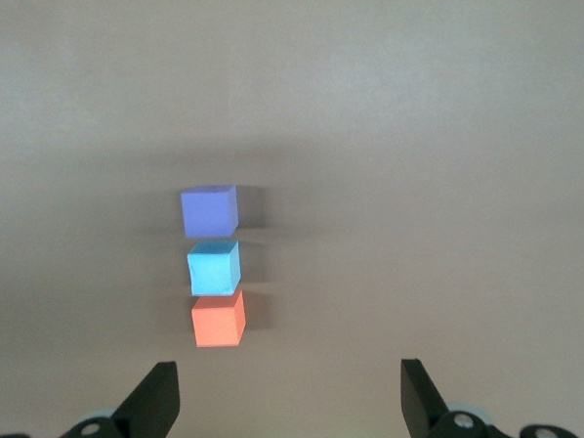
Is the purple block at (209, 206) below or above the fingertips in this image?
above

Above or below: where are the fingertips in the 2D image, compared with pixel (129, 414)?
above

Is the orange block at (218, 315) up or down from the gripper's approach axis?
down

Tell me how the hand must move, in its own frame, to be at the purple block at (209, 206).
left 12.4 centimetres; up 4.9 centimetres; forward 34.1 centimetres

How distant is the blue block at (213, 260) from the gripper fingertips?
37.8 centimetres

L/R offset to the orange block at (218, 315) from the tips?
left 12.5 centimetres

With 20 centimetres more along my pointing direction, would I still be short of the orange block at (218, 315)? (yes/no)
yes

